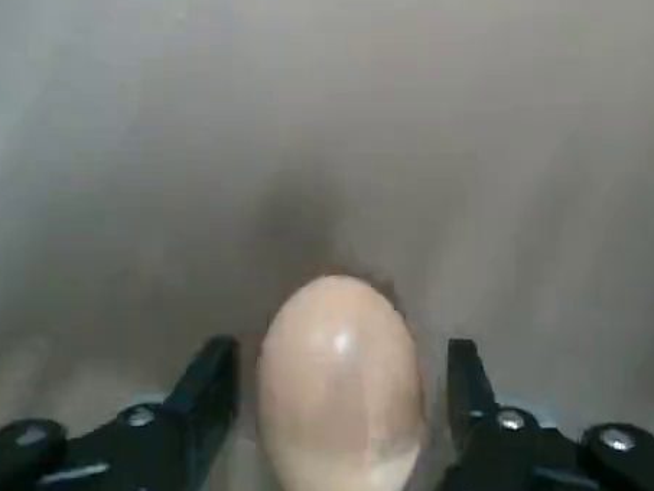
### How far from the tips of my gripper is the egg at (339, 381)?
1.4 in

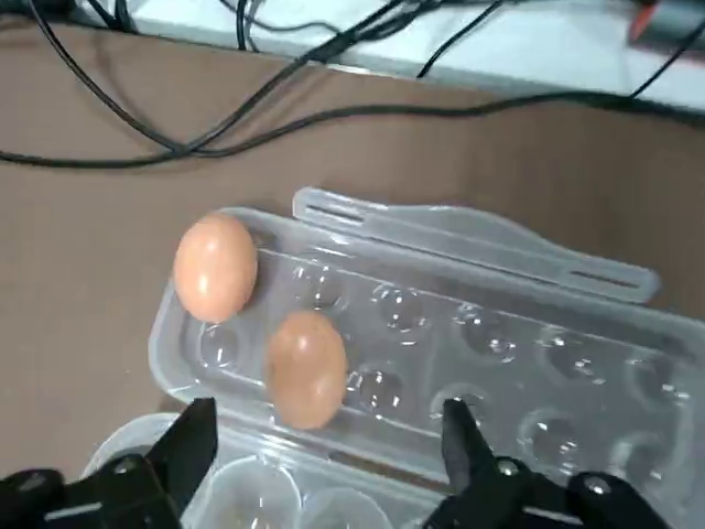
### How far from the tips of my gripper is the egg at (216, 254)?
4.1 in

